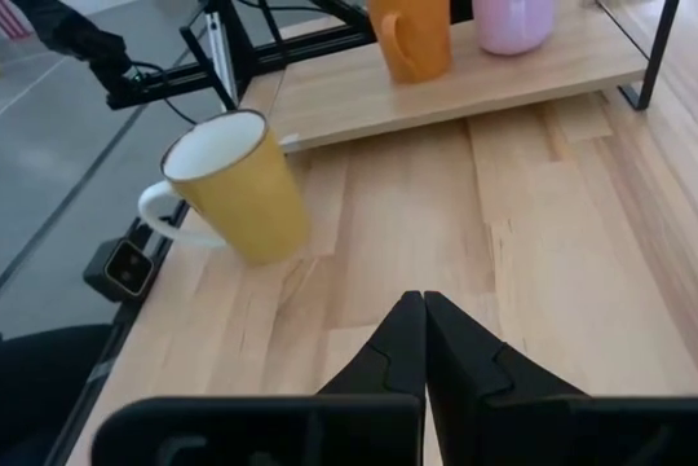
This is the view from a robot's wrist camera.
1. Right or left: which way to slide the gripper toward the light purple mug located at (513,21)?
Easy: right.
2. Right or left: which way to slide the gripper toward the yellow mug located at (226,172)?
Easy: left.
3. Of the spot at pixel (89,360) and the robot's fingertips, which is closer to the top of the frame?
The robot's fingertips are closer to the top edge than the spot at pixel (89,360).
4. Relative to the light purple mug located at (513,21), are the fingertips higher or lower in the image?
In the image, the fingertips appear lower than the light purple mug located at (513,21).
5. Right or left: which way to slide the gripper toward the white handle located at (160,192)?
Easy: left.
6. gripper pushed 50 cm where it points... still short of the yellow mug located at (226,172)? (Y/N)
N.
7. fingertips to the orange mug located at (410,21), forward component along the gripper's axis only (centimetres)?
Approximately 35.9 cm.
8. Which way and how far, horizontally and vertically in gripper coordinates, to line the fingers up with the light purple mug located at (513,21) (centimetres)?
Move 11.5 cm to the right and 11.0 cm up.
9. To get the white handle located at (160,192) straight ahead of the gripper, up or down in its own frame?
In gripper coordinates, pointing straight at the white handle located at (160,192) requires the gripper to move down.
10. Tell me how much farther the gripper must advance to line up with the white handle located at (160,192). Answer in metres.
0.242 m or so.
